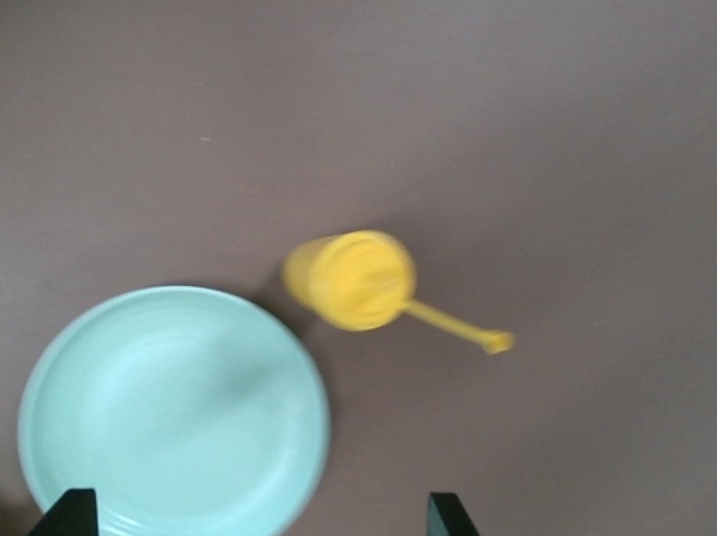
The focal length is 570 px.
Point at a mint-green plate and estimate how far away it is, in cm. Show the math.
Location: (178, 403)
Opposite edges: (64, 331), (289, 524)
Size in pixels = √((289 - 64)² + (524 - 331)²) = 296 px
Actual size ≈ 20.2 cm
Distance from the camera = focal length × actual size / size in pixels = 570 × 20.2 / 296 = 38.9 cm
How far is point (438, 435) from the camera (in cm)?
43.6
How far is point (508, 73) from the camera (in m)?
0.419
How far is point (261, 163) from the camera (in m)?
0.395
